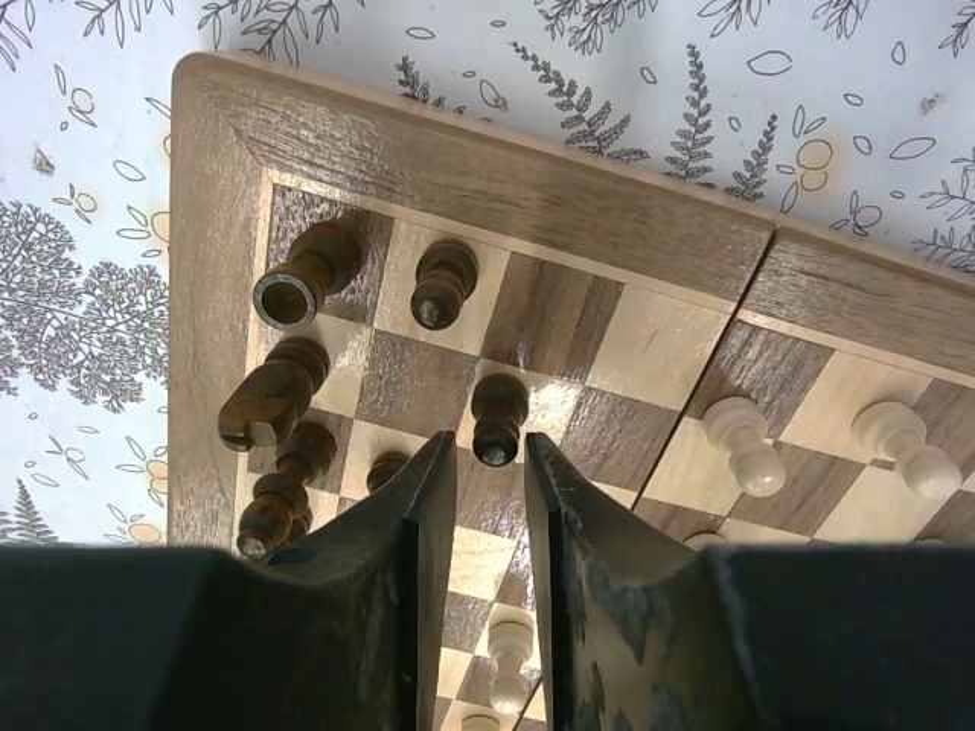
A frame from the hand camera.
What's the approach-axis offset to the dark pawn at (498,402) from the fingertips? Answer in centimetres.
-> 1.3 centimetres
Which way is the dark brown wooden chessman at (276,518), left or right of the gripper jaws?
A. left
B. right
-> A
